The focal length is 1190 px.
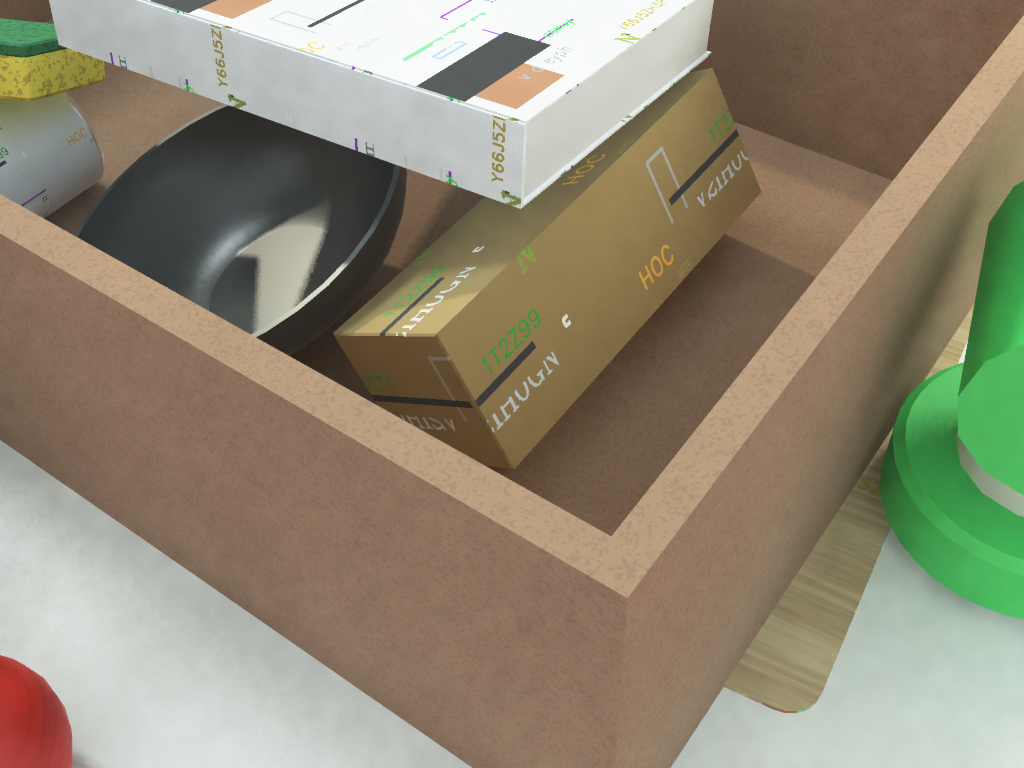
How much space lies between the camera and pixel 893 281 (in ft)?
1.25

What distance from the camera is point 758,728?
0.44m

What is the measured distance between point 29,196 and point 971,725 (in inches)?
19.40

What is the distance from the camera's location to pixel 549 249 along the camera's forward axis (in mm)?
482

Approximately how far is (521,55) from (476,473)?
223 mm

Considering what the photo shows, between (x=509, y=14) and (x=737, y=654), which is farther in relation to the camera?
(x=509, y=14)

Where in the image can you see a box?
(552, 280)

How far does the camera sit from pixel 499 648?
1.128ft

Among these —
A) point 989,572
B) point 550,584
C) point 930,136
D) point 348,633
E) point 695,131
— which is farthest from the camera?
point 695,131

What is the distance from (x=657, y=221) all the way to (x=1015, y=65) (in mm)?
163

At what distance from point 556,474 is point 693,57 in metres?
0.20

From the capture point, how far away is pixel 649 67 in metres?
0.51

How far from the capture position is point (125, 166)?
666 mm

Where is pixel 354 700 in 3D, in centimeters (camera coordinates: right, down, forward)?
(-5.9, 11.9, 44.9)

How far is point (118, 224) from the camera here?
0.59m

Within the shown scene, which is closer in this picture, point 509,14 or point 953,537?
point 953,537

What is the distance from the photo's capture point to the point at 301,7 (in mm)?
497

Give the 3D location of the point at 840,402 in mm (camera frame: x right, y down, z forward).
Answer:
(109, 6, 395)
